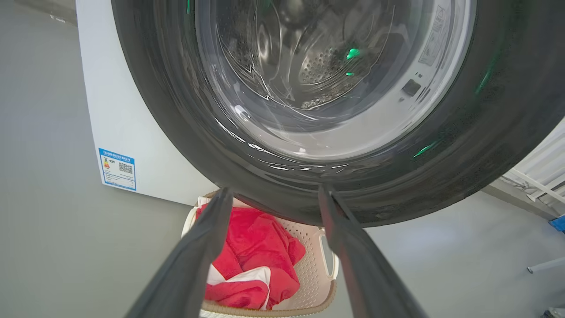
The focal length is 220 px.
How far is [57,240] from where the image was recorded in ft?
1.17

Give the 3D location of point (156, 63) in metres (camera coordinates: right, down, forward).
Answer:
(-0.155, -0.112, 0.261)

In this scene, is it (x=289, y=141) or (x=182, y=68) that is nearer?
(x=182, y=68)

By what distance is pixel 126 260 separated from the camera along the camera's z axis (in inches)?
15.14

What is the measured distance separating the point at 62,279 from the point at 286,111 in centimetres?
45.5

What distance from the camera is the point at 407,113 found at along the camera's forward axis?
13.91 inches

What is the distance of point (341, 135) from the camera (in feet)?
1.27

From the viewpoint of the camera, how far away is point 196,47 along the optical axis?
0.27 metres

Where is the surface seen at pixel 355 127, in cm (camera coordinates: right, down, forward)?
(13.1, -4.7, 38.2)

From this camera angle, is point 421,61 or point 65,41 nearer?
point 421,61

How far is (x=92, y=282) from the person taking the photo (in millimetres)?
342

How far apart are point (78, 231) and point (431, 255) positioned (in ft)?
3.27

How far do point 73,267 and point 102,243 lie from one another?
0.176ft

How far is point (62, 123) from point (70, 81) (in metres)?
0.19

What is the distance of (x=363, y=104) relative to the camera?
1.179 feet

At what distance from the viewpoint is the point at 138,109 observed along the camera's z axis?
0.33 meters

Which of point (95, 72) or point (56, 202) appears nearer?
point (95, 72)
